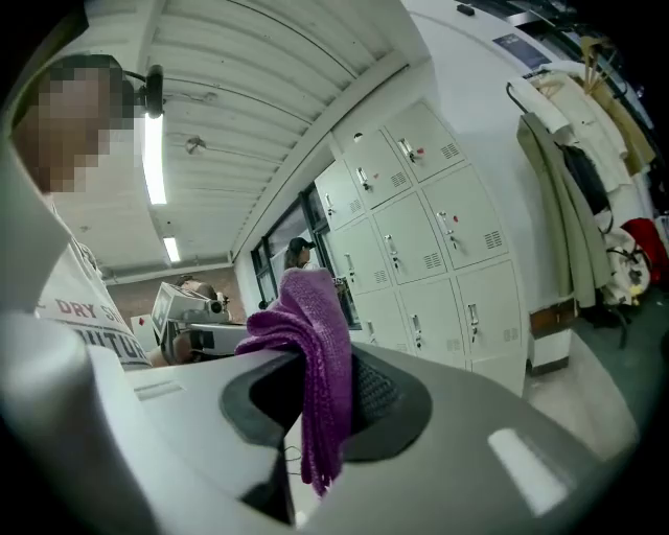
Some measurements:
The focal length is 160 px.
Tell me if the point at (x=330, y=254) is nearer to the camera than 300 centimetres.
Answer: Yes
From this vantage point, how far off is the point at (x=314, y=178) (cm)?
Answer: Depth: 219.7 centimetres.
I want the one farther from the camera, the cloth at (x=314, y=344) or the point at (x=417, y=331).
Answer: That's the point at (x=417, y=331).
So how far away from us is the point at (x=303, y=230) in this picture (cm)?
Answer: About 262.0 centimetres from the camera.
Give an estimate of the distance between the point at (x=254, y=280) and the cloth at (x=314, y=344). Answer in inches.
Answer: 176.4 inches or so.
